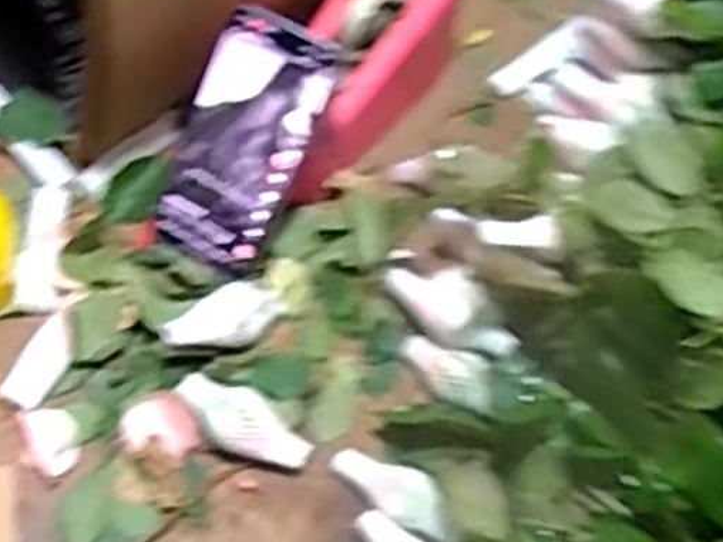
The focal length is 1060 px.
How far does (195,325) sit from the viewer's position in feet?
2.04

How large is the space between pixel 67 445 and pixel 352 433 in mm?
167

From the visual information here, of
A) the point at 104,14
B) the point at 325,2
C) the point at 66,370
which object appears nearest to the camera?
the point at 104,14

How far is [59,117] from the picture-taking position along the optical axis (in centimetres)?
69.6

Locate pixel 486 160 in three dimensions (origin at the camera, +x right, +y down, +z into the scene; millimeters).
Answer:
(78, -71, 681)

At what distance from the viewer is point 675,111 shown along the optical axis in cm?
69.5

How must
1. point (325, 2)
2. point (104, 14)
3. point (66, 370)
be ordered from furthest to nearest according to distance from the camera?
point (325, 2) > point (66, 370) > point (104, 14)

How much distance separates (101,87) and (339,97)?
157mm

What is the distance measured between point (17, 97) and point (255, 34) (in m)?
0.18

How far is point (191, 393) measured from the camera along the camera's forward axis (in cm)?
60.2

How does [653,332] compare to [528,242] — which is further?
[528,242]

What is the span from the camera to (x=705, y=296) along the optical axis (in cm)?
55.6

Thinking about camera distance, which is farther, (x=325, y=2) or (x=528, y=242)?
(x=325, y=2)

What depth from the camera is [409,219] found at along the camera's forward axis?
697 millimetres

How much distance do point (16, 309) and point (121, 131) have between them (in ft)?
0.45

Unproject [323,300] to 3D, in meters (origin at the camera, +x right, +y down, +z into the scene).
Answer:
(-0.024, 0.019, 0.676)

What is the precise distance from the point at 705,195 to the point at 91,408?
0.38 meters

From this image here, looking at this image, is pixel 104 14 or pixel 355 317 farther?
pixel 355 317

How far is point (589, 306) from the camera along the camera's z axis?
60.1 centimetres

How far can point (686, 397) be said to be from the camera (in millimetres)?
565

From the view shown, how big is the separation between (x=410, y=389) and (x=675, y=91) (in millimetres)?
254

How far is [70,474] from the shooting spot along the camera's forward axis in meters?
0.60

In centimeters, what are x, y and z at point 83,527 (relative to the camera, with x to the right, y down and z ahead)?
(-15.4, 14.2, 58.0)
